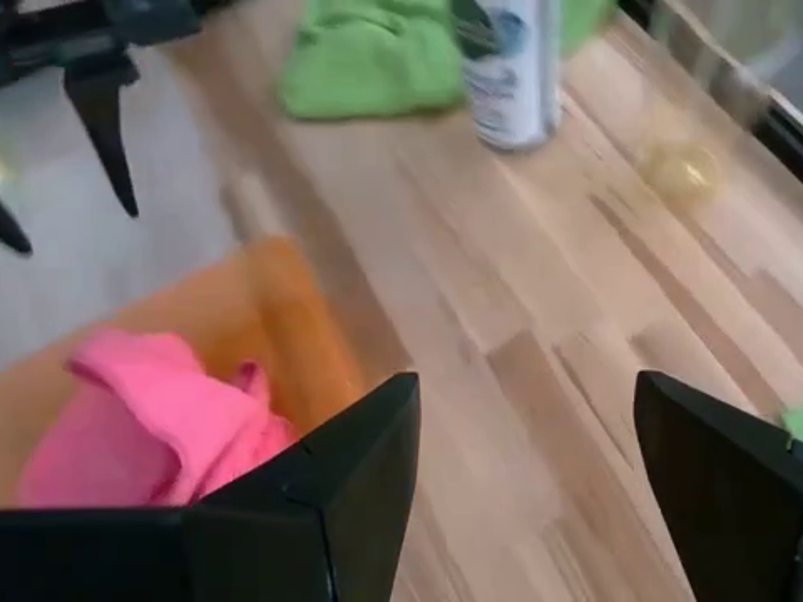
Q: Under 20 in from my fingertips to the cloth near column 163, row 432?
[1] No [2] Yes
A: [2] Yes
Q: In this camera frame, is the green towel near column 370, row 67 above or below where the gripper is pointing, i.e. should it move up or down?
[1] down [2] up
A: [2] up
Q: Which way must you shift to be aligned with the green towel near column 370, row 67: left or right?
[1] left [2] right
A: [1] left
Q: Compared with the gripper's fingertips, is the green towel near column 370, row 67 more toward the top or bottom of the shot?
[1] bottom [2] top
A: [2] top
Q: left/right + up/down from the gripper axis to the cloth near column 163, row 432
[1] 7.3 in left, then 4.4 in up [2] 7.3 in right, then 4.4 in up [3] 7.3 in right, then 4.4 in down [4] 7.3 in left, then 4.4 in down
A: [4] 7.3 in left, then 4.4 in down
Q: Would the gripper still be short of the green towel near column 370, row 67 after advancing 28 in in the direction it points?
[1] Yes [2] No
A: [2] No
